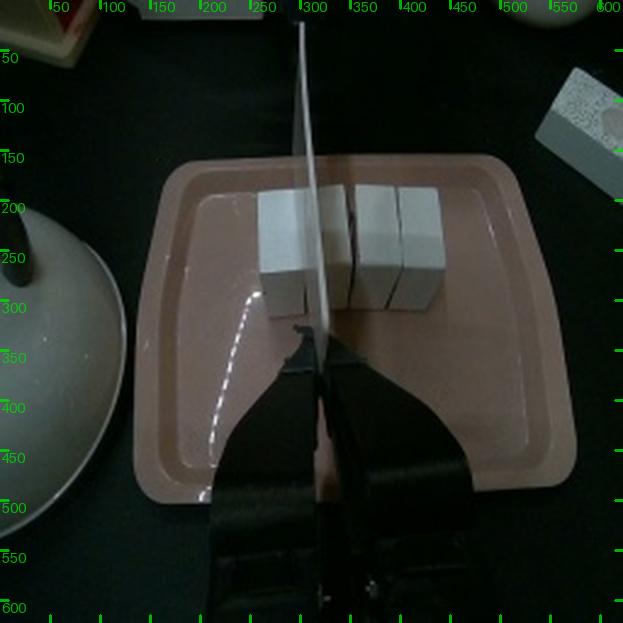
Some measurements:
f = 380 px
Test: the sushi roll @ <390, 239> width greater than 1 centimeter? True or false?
true
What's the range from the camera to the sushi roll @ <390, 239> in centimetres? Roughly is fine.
18
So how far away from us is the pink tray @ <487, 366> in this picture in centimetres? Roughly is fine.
20
